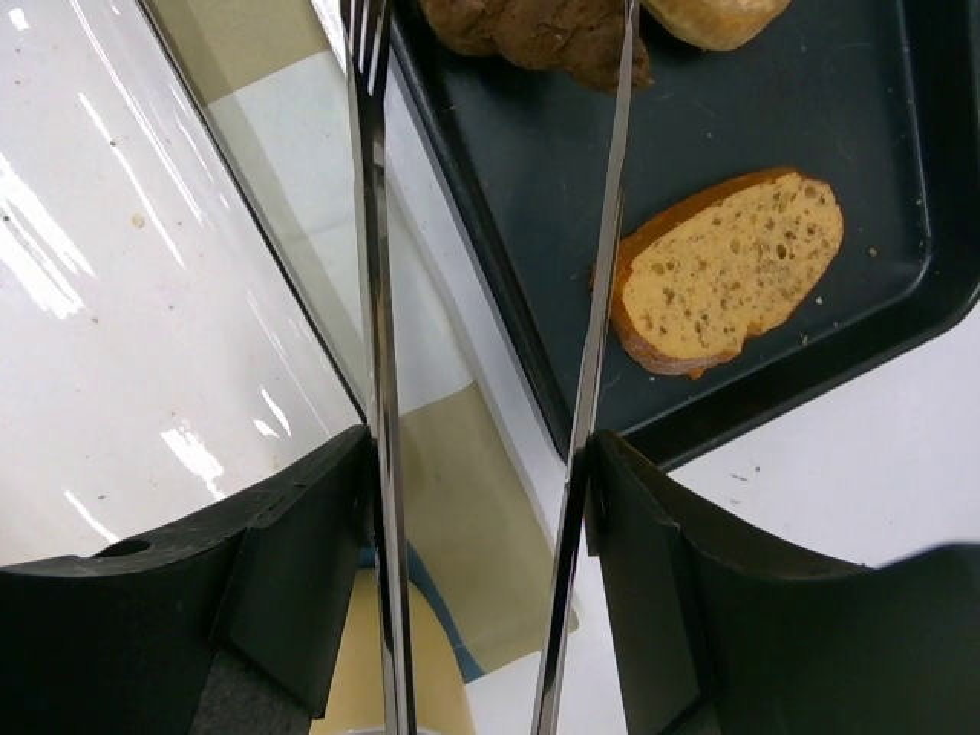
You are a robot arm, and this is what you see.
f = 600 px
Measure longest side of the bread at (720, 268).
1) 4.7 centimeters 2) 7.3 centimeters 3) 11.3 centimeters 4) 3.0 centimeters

3

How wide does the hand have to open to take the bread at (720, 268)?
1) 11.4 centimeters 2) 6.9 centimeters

2

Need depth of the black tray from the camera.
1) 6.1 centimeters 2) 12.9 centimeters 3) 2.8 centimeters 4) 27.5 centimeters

4

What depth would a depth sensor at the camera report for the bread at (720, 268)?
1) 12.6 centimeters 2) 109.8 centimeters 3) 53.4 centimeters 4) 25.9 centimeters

4

